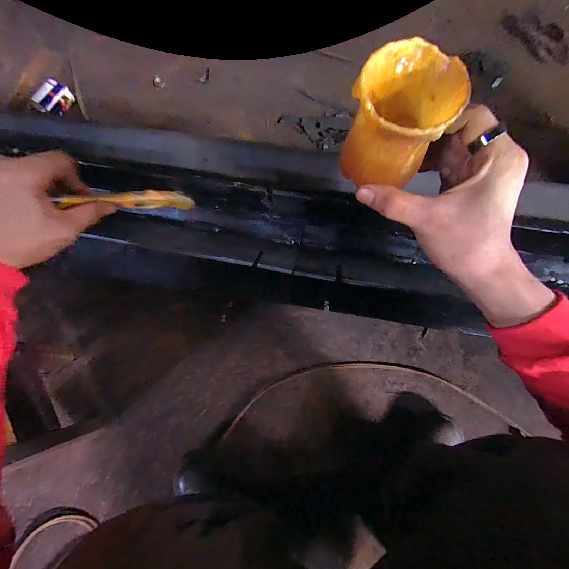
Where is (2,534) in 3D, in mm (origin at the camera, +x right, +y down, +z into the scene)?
(-223, 198, 210)

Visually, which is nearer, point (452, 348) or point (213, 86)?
point (452, 348)

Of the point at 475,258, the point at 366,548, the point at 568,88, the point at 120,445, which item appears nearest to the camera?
the point at 475,258

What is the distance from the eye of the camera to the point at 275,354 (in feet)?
1.901

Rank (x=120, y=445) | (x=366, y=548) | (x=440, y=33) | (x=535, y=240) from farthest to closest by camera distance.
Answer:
(x=440, y=33) > (x=120, y=445) > (x=366, y=548) > (x=535, y=240)

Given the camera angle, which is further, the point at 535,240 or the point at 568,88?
the point at 568,88

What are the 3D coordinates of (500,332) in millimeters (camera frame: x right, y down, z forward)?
(180, 40, 221)

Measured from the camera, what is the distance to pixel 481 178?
178 mm

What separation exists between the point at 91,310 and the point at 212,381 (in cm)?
31.0

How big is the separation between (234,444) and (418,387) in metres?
0.395

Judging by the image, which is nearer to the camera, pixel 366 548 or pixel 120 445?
pixel 366 548

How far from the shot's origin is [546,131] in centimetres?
69.2

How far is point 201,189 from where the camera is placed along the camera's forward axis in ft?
1.163

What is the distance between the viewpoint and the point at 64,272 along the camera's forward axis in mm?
563

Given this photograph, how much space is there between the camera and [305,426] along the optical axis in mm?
552

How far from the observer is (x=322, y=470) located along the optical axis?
1.733ft

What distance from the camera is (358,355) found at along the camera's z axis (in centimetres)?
58.2

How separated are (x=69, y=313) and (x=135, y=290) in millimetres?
148

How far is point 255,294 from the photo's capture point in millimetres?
583

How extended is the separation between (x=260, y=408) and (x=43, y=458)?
42.0 cm

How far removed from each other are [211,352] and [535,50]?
1185mm

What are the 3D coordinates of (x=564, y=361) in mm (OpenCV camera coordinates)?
(202, 56, 191)

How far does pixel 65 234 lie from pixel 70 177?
5.3 centimetres
